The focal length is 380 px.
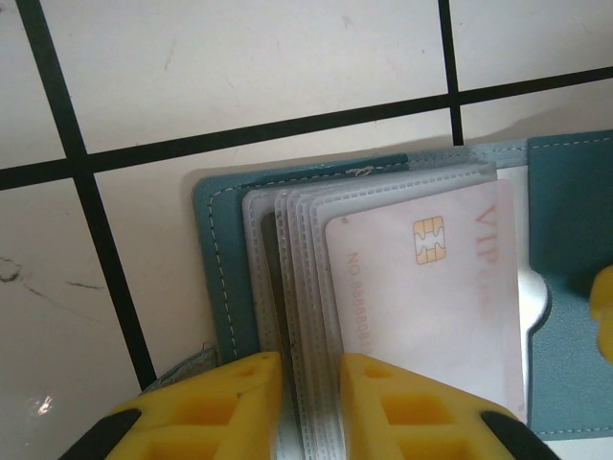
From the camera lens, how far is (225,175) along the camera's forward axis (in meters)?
0.088

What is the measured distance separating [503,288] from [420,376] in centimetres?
5.1

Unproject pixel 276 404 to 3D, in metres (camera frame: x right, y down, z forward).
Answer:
(-0.007, 0.040, 0.087)

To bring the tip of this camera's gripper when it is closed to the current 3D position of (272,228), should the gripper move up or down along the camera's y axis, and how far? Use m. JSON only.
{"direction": "up", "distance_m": 0.035}

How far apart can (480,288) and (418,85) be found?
60mm

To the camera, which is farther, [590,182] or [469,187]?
[590,182]

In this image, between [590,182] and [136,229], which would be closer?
[136,229]

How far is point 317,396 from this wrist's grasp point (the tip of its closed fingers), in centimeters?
1.0

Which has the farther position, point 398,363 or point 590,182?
point 590,182

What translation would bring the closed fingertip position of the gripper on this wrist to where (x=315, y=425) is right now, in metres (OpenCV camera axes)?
(0.001, 0.017, 0.006)

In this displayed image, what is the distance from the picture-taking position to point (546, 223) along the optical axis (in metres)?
0.130

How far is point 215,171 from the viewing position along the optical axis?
8.8 centimetres

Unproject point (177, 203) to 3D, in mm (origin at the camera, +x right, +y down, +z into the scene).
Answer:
(-29, -7, 86)

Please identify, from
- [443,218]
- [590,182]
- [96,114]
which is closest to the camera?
[96,114]

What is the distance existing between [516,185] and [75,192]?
12.7 centimetres

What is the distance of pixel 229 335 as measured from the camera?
0.092m

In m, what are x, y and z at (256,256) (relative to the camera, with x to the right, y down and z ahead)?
(-0.011, 0.006, 0.089)

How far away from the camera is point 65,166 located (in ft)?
0.253

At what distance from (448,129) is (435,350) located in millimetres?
64

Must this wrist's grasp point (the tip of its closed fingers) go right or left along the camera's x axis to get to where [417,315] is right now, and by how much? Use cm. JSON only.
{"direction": "right", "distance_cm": 2.9}

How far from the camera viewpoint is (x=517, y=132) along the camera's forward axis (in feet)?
0.401

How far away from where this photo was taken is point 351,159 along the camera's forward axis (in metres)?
0.100

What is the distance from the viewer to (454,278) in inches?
4.12

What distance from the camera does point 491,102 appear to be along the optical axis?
116 mm

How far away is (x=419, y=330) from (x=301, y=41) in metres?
0.081

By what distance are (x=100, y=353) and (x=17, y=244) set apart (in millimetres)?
29

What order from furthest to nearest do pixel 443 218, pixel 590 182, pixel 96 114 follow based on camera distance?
pixel 590 182 > pixel 443 218 > pixel 96 114
